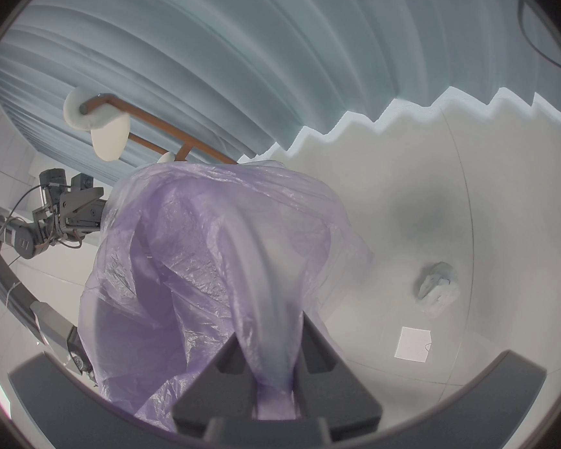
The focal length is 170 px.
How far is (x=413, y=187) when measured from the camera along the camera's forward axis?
14.47 inches

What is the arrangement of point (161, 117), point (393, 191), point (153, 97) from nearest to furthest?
point (393, 191) < point (153, 97) < point (161, 117)

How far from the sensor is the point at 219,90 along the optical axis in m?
0.451

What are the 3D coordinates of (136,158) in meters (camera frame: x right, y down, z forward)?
(-1.275, -0.583, 1.134)

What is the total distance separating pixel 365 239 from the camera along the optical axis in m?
0.422

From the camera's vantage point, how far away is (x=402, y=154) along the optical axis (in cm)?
40.7

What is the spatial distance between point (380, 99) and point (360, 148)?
7.09 inches

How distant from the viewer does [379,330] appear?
0.321 meters

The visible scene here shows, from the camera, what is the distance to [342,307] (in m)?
0.399

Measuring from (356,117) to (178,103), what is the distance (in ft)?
2.364

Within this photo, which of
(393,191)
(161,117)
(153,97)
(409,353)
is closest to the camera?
(409,353)

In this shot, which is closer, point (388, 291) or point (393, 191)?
point (388, 291)

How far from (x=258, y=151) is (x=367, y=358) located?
0.918m

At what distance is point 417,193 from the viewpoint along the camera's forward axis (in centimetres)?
35.8

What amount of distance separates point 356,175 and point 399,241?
0.243 m

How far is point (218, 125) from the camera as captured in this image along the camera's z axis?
26.10 inches

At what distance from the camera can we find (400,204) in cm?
38.3

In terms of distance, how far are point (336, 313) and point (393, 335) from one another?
155 millimetres

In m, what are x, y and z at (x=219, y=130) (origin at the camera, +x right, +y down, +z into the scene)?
(-0.279, -0.435, 0.683)

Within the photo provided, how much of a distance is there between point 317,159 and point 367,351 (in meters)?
0.639

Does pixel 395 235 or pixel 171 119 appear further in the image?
pixel 171 119

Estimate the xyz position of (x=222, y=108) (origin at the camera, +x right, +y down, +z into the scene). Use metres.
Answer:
(-0.238, -0.480, 0.583)
